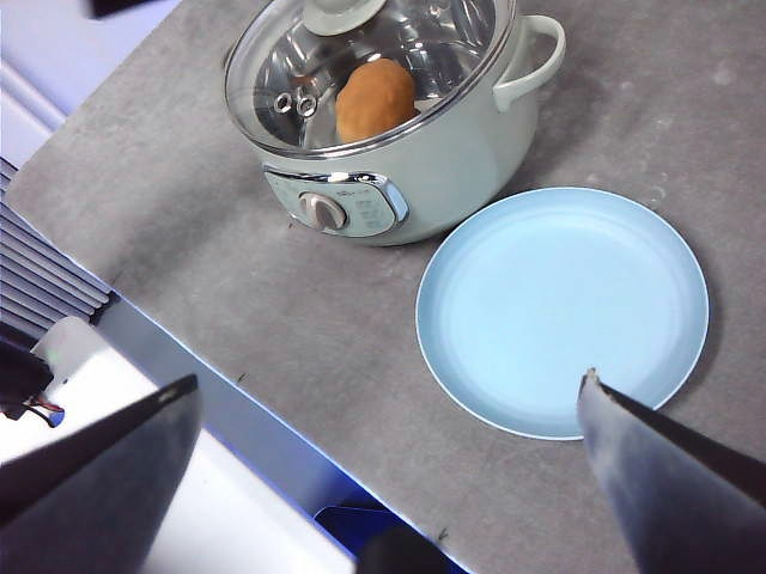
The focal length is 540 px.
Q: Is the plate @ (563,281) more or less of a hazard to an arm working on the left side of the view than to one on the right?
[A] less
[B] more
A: A
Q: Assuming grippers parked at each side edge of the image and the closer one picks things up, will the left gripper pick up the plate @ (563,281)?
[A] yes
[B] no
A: B
